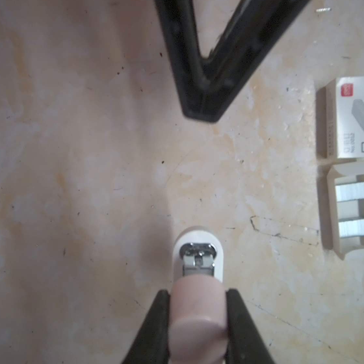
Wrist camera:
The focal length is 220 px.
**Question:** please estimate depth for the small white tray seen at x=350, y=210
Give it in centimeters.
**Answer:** about 16.8 centimeters

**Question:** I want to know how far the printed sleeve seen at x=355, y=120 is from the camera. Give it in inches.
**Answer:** about 5.9 inches

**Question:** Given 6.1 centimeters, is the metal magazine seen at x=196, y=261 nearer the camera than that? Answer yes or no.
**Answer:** no

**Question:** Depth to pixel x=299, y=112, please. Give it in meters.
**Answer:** about 0.169 meters

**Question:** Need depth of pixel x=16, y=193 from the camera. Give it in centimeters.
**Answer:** about 20.2 centimeters

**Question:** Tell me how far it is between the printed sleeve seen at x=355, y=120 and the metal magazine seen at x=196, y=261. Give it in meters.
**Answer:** about 0.147 meters

